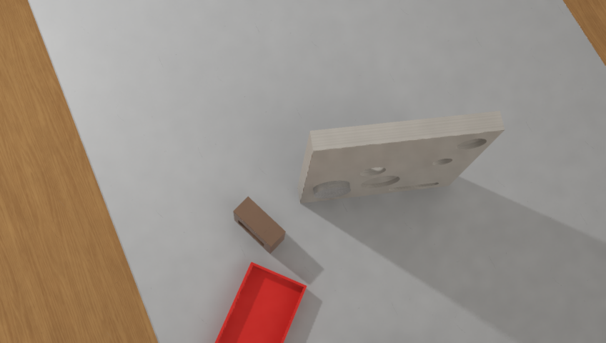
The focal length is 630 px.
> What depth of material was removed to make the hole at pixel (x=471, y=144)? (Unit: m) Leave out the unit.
0.007
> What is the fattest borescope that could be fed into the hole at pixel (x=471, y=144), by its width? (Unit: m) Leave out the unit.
0.034
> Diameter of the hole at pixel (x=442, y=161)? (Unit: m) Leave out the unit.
0.024
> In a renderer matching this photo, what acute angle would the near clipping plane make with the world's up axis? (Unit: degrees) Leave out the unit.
71
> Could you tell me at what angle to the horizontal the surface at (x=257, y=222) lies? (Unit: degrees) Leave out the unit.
0
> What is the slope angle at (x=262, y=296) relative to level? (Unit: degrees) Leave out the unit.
0
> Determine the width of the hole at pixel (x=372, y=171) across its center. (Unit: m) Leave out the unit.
0.032
